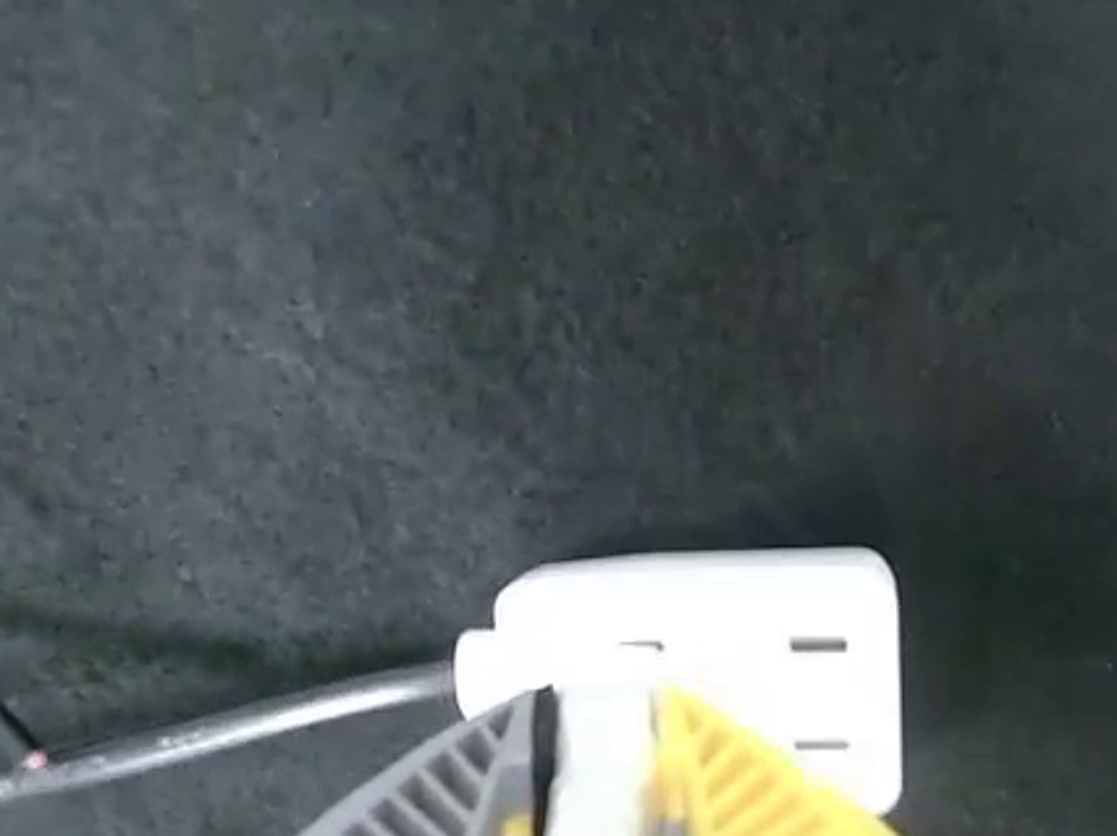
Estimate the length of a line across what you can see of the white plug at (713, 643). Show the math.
True size ≈ 4.9 cm
Edge pixels: (502, 594), (897, 687)
Apparent size = sqrt((897 - 502)^2 + (687 - 594)^2) = 406 px
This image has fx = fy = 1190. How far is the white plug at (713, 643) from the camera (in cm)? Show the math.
Distance from the camera = focal length * true size / apparent size = 1190 * 4.9 / 406 = 14.4 cm
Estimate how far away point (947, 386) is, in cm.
15.3
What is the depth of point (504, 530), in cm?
16.4
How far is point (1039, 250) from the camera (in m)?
0.15
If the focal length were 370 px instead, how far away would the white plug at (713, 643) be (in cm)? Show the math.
Distance from the camera = focal length * true size / apparent size = 370 * 4.9 / 406 = 4.5 cm
